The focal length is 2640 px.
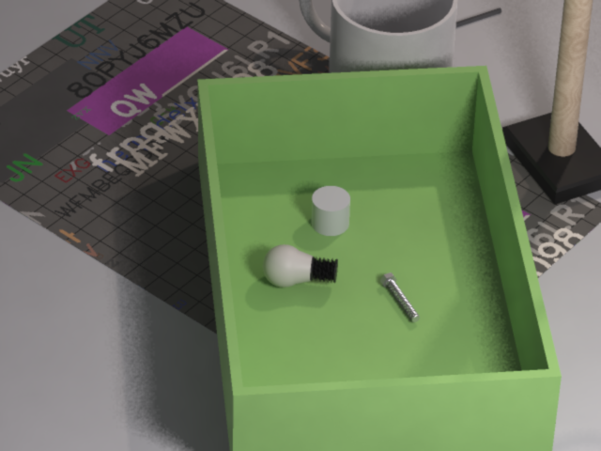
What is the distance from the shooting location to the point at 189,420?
1671 mm

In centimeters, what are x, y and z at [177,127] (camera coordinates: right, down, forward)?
(-8.7, -7.0, 188.1)

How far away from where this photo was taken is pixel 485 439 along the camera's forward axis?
1.632 metres

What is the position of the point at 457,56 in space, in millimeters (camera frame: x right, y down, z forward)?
(116, -125, 1947)

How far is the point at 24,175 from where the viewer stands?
184.0 cm

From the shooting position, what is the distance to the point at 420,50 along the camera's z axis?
184.8 cm

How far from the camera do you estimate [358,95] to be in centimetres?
181.9

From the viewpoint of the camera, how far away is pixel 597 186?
183.4cm

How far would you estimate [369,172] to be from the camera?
6.052 ft

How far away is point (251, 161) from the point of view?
1849 millimetres

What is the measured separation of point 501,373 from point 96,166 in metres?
0.385

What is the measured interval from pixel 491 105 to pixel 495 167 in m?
0.048

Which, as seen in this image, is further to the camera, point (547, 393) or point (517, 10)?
point (517, 10)

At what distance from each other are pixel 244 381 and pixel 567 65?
1.038 feet

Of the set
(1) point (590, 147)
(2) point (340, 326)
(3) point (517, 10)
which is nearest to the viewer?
(2) point (340, 326)

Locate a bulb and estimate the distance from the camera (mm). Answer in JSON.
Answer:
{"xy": [296, 267], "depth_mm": 1740}

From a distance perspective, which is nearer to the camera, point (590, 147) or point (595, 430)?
point (595, 430)

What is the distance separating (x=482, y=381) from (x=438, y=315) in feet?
0.490
